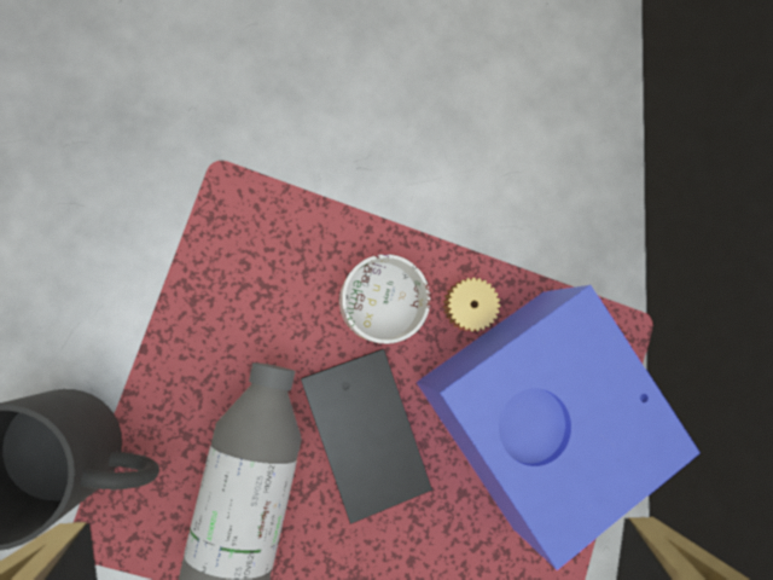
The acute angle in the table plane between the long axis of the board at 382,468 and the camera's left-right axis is 71°.
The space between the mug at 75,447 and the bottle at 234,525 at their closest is 1.1 inches.
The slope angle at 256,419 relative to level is 31°.
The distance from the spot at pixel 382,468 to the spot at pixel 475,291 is 5.9 inches.
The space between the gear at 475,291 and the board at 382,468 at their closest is 2.2 inches.
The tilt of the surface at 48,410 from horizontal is 90°.
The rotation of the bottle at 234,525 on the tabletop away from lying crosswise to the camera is 78°.
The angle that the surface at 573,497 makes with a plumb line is 90°.
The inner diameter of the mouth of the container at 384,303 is 2.3 inches.
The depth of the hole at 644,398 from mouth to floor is 0.2 inches.
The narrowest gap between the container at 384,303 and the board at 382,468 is 0.2 inches.
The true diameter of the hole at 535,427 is 2.0 inches.
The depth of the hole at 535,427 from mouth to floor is 0.4 inches.
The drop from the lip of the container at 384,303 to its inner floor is 1.2 inches.
